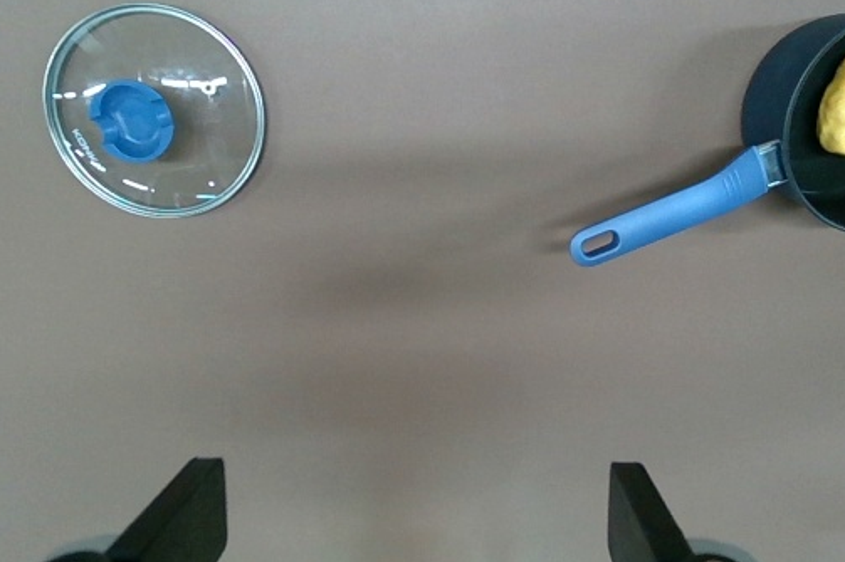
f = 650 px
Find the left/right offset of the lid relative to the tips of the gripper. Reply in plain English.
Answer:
21.6 centimeters to the left, roughly.
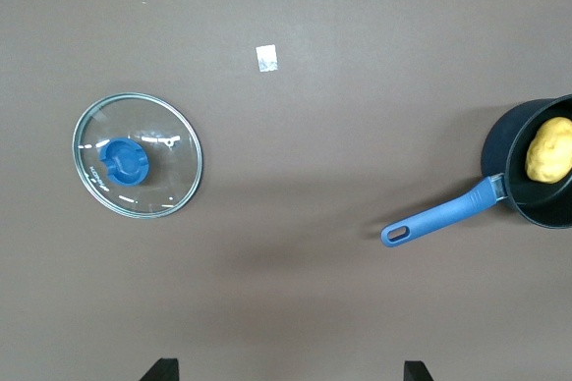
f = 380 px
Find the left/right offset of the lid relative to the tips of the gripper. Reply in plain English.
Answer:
21.6 centimeters to the left, roughly.
